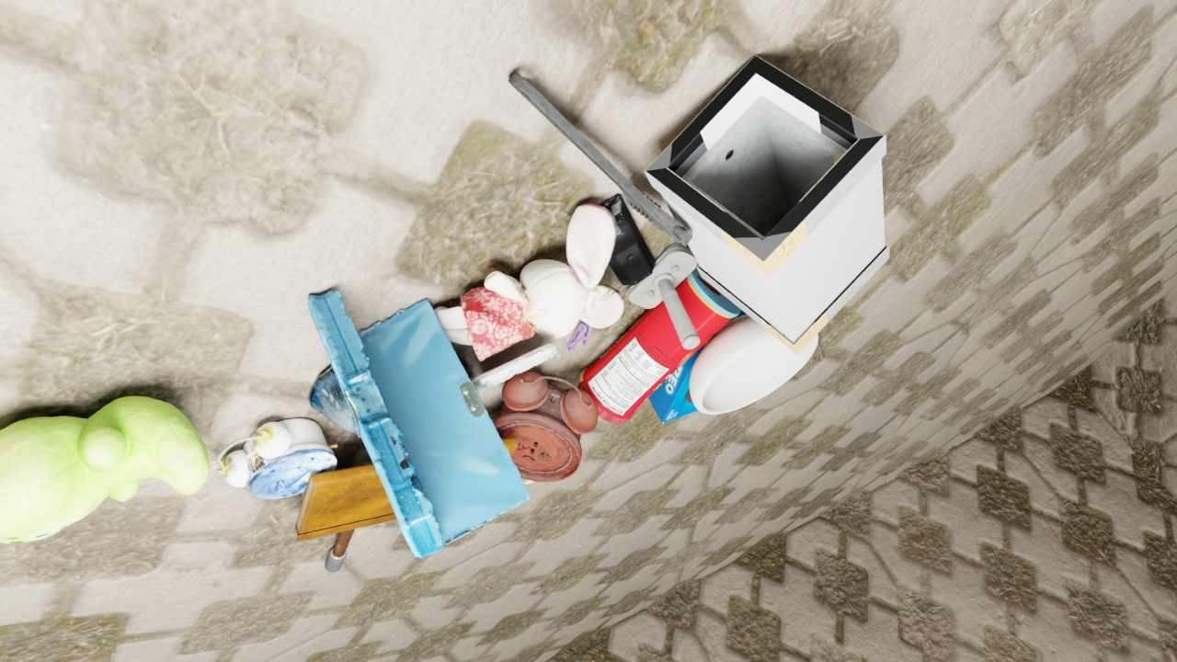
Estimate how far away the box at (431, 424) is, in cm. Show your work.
Opposite edges: (325, 291), (440, 549)
True size across the view: about 24.2 cm
Size in pixels = sqrt((440 - 325)^2 + (549 - 291)^2) = 282 px
Focal length: about 840 px
Depth = focal length * true size / size in pixels = 840 * 24.2 / 282 = 72.1 cm
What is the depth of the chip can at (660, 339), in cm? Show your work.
Opposite edges: (599, 414), (726, 297)
True size across the view: about 21.3 cm
Size in pixels = sqrt((726 - 599)^2 + (414 - 297)^2) = 173 px
Depth = focal length * true size / size in pixels = 840 * 21.3 / 173 = 103.4 cm
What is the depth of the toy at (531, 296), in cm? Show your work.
Opposite edges: (446, 337), (613, 215)
True size across the view: about 20.2 cm
Size in pixels = sqrt((613 - 446)^2 + (337 - 215)^2) = 207 px
Depth = focal length * true size / size in pixels = 840 * 20.2 / 207 = 82.0 cm
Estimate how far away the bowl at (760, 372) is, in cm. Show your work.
Opposite edges: (709, 414), (815, 335)
True size across the view: about 16.7 cm
Size in pixels = sqrt((815 - 709)^2 + (414 - 335)^2) = 132 px
Depth = focal length * true size / size in pixels = 840 * 16.7 / 132 = 106.3 cm
